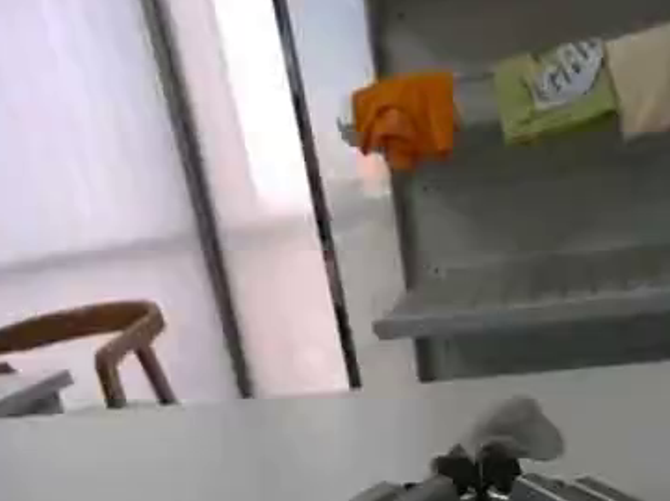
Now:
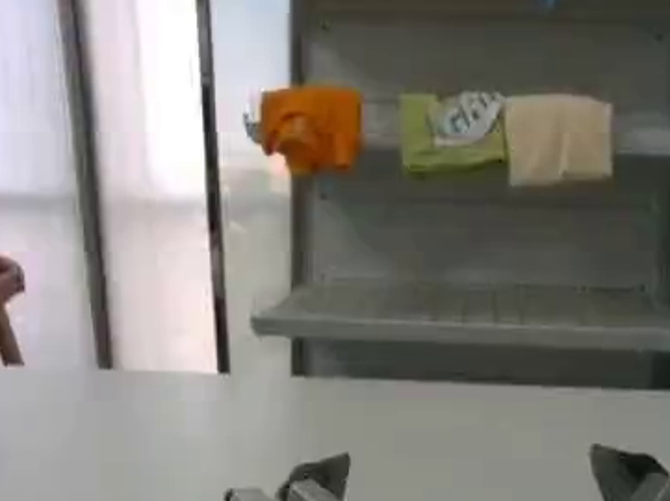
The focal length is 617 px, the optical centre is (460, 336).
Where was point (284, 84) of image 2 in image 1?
[372, 80]
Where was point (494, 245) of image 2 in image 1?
[611, 208]
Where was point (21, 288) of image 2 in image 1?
[162, 327]
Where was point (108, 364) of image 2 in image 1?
[248, 386]
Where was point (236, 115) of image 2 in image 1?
[330, 124]
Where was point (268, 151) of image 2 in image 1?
[365, 152]
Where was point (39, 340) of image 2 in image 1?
[185, 372]
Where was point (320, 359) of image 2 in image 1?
[444, 354]
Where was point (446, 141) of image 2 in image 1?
[548, 104]
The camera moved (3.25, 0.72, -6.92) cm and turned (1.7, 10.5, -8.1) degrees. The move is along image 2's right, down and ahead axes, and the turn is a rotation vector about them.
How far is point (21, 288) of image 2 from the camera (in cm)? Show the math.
Same point in image 1: (162, 327)
Lens distortion: small
Corrected for the turn = (162, 327) rotated by (-1.7, -10.5, 8.1) degrees = (12, 290)
Disparity in x = 12 - 21 = -9 px, too small to triangulate
Depth ~ 157.7 cm
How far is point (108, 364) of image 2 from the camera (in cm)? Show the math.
Same point in image 1: (248, 386)
Lens distortion: small
Corrected for the turn = (248, 386) rotated by (-1.7, -10.5, 8.1) degrees = (104, 368)
Disparity in x = 104 - 108 = -4 px, too small to triangulate
Depth ~ 186.5 cm
